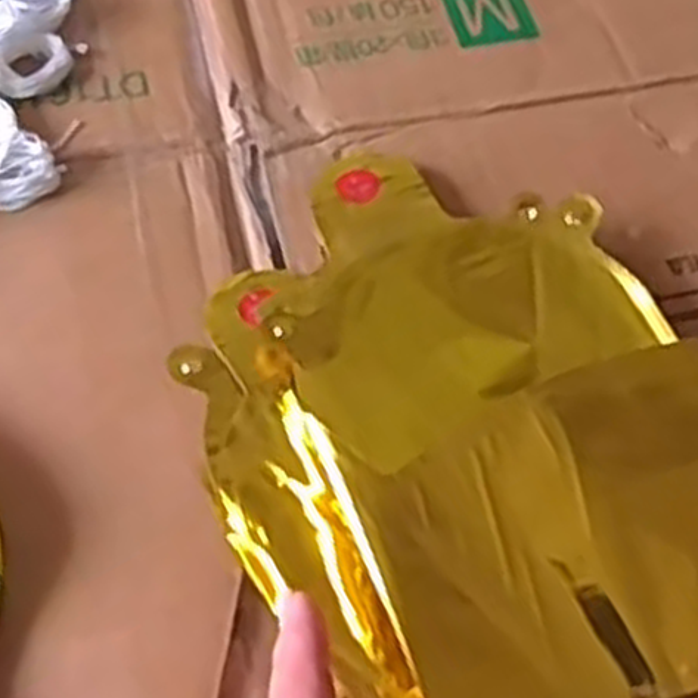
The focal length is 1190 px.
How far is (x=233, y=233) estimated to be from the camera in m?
0.417

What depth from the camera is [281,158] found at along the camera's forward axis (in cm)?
43.3

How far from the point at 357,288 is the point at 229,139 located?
86 mm

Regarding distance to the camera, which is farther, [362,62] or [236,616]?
[362,62]

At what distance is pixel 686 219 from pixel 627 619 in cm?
15.8

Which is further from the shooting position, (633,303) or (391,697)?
(633,303)

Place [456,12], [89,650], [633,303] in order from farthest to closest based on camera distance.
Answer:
1. [456,12]
2. [633,303]
3. [89,650]

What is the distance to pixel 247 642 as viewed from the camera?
0.351 meters

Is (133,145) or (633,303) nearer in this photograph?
(633,303)

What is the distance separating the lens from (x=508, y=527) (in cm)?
34.5

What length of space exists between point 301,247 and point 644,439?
0.440 feet

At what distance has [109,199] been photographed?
42.0cm

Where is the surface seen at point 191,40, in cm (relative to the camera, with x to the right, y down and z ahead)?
(-6.2, -12.2, 45.9)

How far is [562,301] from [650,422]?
0.053 meters

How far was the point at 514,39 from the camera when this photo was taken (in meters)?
0.469

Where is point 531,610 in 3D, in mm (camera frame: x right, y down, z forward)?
(51, 72, 337)

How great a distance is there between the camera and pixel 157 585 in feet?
1.162

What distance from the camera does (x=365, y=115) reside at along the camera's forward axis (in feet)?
1.451

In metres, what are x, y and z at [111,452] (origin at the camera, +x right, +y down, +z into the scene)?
(-0.075, 0.032, 0.373)

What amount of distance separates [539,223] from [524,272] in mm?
20

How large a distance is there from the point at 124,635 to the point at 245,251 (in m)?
0.138

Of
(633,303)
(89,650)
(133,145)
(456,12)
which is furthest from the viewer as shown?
(456,12)

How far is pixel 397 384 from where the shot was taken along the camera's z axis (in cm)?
37.8
